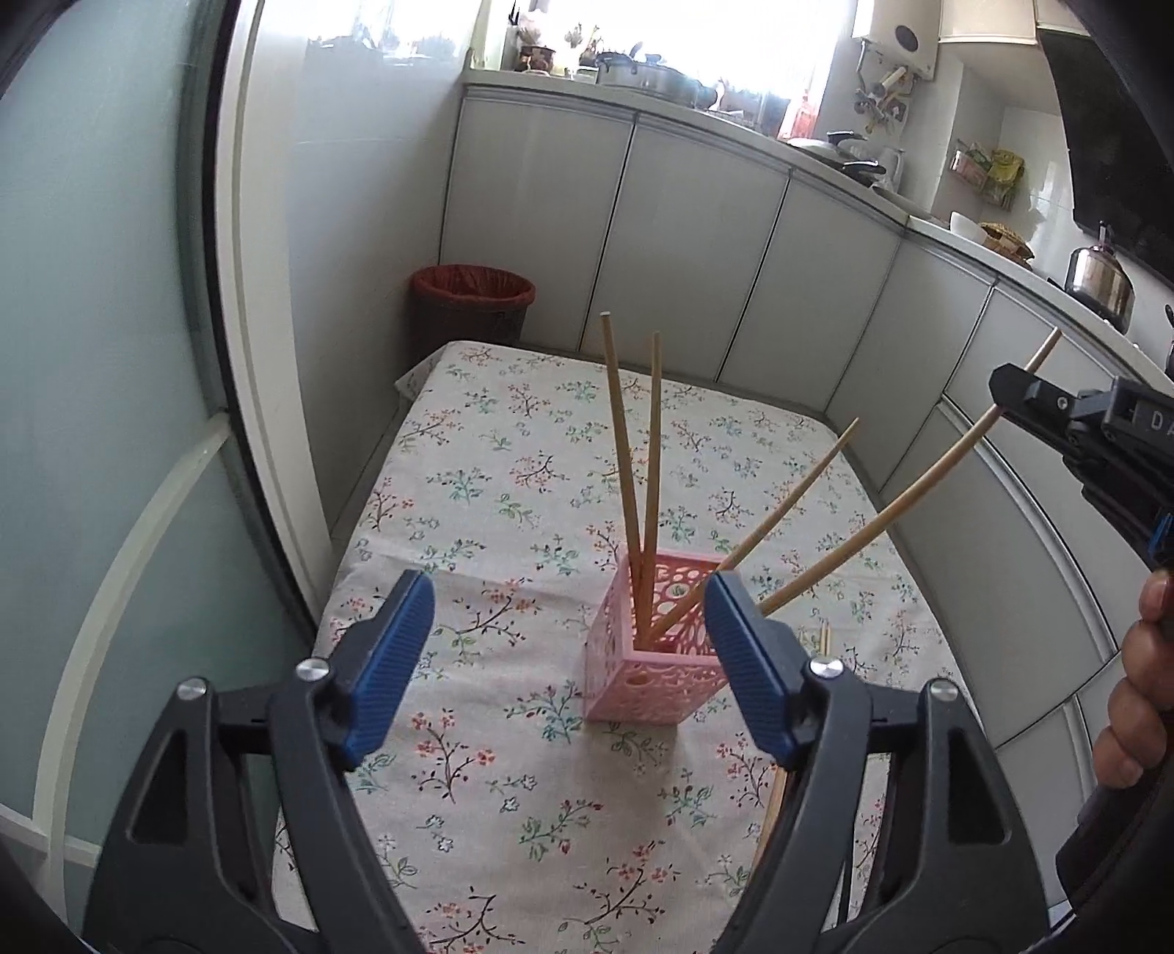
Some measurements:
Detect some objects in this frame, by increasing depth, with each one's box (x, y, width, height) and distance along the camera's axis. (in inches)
pink plastic basket: [584, 551, 142, 173], 8.7 in
red trash can: [409, 264, 127, 100], 31.1 in

